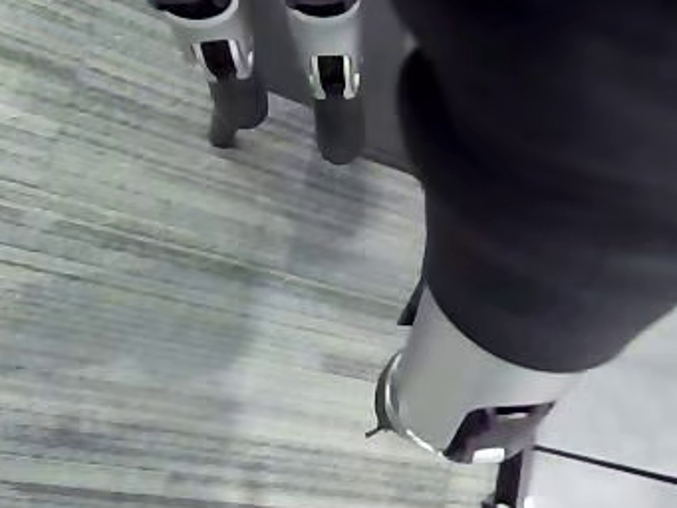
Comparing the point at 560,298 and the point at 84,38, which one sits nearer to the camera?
the point at 560,298

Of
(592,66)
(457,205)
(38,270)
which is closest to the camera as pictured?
(592,66)

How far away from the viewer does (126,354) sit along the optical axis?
58.8cm

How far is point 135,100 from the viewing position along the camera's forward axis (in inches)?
23.78

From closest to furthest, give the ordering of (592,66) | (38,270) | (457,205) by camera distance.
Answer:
(592,66), (457,205), (38,270)

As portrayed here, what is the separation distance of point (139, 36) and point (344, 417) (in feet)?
1.438

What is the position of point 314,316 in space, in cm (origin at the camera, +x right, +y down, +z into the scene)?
(-2.4, 6.8, 65.6)

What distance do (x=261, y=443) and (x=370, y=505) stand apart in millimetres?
140

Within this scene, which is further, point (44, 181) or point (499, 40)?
point (44, 181)

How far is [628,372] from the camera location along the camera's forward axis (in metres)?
0.642

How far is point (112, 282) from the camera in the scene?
0.585 meters

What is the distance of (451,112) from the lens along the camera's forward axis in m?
0.077

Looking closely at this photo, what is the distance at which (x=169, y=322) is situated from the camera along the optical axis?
602mm

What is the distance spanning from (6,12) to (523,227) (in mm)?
625

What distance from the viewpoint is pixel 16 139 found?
0.570 metres

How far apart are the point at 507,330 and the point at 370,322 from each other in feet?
1.870

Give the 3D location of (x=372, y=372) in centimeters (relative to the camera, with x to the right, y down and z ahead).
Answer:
(3.8, 13.0, 66.7)

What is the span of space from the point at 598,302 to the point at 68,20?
2.037 feet

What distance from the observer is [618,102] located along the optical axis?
5.9cm

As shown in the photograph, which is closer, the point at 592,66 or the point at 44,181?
the point at 592,66

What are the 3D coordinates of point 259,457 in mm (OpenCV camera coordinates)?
(-77, 205, 630)

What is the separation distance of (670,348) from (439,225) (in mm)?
606

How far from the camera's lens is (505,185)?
7.8cm
